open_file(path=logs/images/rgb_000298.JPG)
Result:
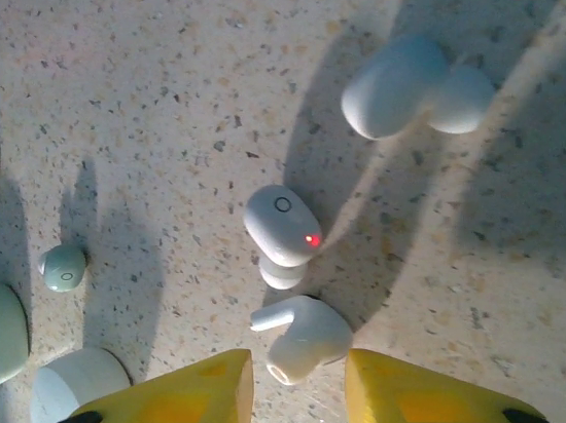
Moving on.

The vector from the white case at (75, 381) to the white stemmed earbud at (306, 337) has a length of 11.1 cm.
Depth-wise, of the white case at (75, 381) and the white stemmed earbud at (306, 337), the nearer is the white stemmed earbud.
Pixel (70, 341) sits 19.8 cm from the camera.
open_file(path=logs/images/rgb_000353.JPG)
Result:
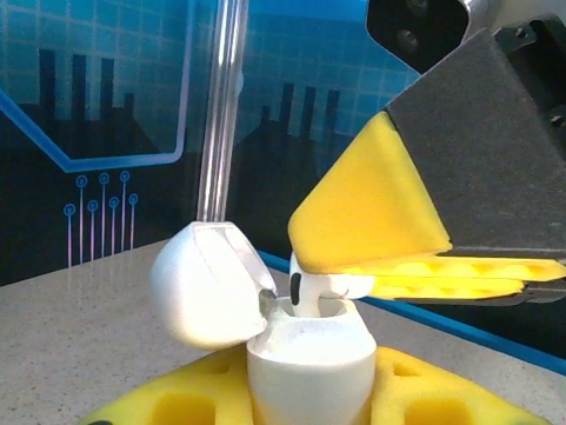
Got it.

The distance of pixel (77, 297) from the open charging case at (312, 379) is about 59.6 cm.
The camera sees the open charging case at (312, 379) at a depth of 6.5 cm.
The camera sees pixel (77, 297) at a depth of 59.3 cm.
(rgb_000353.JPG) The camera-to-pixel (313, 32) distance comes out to 73.4 cm.
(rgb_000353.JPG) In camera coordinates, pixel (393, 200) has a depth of 9.5 cm.
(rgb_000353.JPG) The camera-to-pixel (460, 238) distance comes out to 8.9 cm.
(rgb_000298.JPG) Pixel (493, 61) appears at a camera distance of 7.5 cm.
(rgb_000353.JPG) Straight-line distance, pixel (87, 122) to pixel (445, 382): 66.1 cm.
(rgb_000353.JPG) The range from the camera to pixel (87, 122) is 64.4 cm.
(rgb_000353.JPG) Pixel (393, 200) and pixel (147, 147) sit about 69.9 cm from each other.
